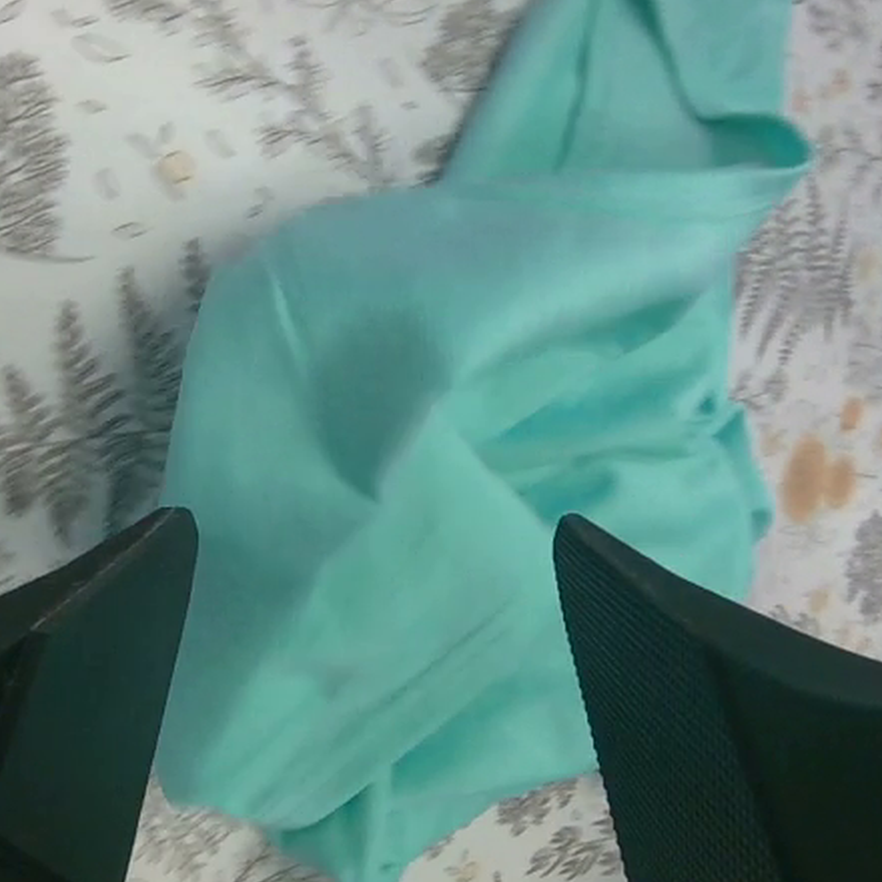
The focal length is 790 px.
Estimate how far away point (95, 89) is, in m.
0.191
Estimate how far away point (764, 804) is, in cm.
6.8
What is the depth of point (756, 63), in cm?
29.0
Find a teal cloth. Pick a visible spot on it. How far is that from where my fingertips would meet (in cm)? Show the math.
Where the fingertips would meet: pixel (367, 531), depth ~ 14.9 cm
Teal cloth: pixel (464, 359), depth ~ 19.4 cm
Ahead = object depth - fingertip depth = 19.4 - 14.9 = 4.5 cm
Right of the fingertips ~ 2.3 cm
Down from the fingertips ~ -3.7 cm
Straight-line distance = sqrt(ahead**2 + right**2 + down**2) = sqrt(4.5**2 + 2.3**2 + (-3.7)**2) = 6.3 cm
